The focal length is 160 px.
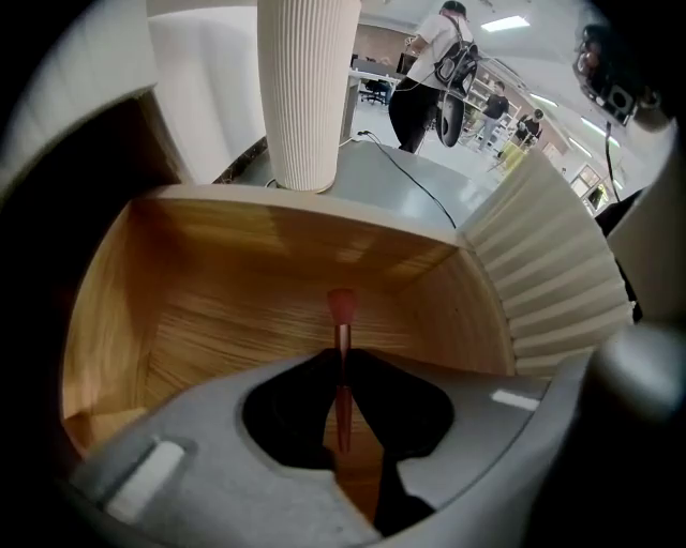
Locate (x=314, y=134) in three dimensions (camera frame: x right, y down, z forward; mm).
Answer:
(-94, -445, 432)

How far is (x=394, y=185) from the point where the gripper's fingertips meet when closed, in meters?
0.808

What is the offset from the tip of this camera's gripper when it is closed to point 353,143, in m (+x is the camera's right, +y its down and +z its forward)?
(0.054, -0.866, 0.770)

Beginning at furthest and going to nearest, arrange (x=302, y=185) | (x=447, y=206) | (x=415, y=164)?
1. (x=415, y=164)
2. (x=447, y=206)
3. (x=302, y=185)

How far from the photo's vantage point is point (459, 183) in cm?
84.5

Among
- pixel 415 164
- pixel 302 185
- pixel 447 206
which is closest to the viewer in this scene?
pixel 302 185

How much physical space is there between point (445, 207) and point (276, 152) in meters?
0.792

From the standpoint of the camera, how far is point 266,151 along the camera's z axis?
824 mm

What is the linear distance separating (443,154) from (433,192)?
2.372m

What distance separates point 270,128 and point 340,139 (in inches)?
26.60

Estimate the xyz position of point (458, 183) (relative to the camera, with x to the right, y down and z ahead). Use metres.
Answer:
(0.738, -0.564, 0.843)

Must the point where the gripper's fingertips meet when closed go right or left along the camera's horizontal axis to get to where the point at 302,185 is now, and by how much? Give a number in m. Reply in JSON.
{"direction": "left", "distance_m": 0.173}

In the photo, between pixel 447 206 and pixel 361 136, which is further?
pixel 361 136

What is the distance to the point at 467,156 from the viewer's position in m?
2.235

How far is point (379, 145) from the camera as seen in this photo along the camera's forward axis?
921 mm

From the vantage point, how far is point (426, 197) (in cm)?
71.7

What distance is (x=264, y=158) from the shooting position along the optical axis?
30.79 inches

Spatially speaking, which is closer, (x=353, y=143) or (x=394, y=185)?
(x=394, y=185)

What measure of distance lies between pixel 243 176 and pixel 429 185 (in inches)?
38.97

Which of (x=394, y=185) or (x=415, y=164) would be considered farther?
(x=415, y=164)

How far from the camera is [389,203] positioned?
0.658m

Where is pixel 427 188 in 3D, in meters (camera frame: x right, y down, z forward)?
(0.442, -0.435, 0.750)

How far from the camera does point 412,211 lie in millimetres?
658

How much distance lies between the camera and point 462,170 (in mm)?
2079

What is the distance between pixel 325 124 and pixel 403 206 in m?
0.448

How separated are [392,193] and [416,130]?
99.2 centimetres
